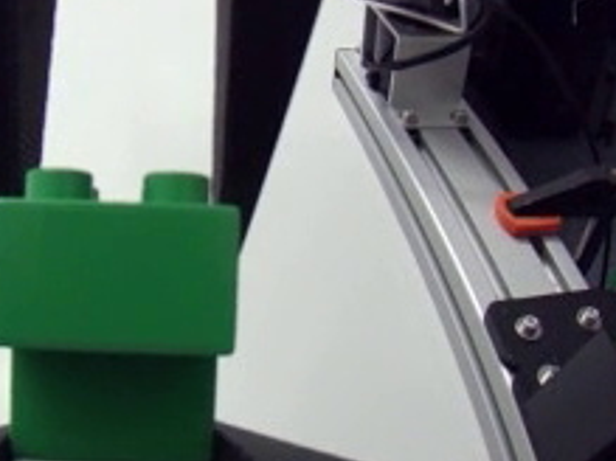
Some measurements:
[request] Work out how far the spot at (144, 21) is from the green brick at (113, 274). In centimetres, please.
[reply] ~59.7 cm
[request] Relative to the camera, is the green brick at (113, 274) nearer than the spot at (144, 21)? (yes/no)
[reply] Yes
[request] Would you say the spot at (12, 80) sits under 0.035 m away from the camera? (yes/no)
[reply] No
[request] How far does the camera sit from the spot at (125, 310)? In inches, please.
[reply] ~3.0 in
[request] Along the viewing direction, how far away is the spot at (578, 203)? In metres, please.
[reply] ~0.361 m
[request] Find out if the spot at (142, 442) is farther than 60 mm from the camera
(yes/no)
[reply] Yes
